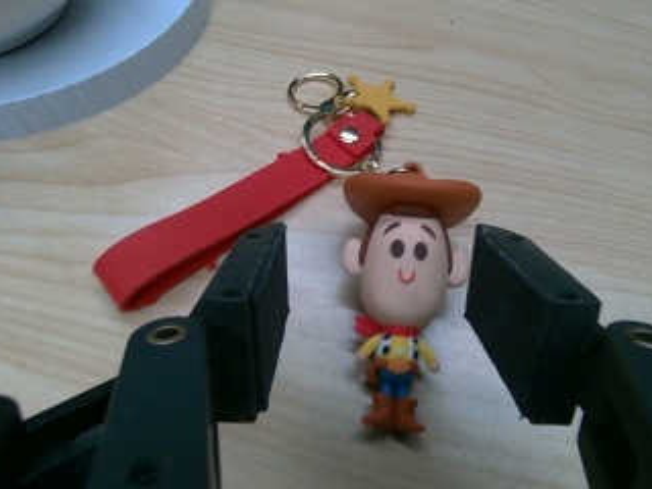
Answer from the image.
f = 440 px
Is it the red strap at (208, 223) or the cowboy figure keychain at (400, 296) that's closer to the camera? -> the cowboy figure keychain
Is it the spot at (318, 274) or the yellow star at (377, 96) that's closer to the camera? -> the spot at (318, 274)
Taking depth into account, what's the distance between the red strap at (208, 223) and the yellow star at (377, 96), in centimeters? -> 8.6 cm
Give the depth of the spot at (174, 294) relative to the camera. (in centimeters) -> 13.8 cm
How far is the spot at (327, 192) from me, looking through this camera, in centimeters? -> 15.9 cm
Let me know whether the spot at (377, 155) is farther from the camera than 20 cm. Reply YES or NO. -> NO
